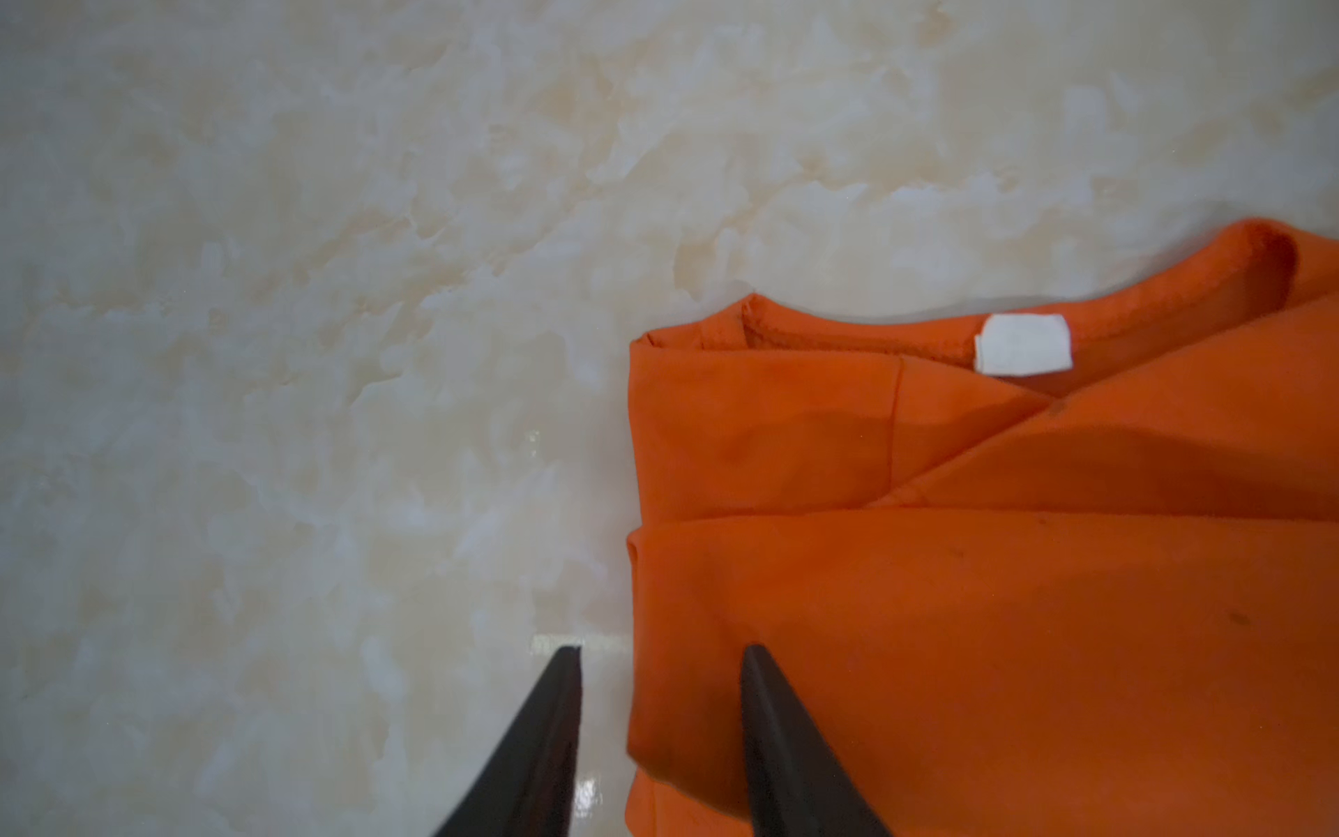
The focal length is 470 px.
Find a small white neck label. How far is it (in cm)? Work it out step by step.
Pixel: (1022, 353)
Endpoints: (1023, 314), (1023, 376)
Size in the image = 376 - 314 = 62 px
True size ≈ 1.8 cm
Distance = focal length × true size / size in the image = 470 × 1.8 / 62 = 13.6 cm
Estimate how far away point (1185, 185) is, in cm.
14.5
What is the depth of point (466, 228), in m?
0.189
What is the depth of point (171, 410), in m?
0.209
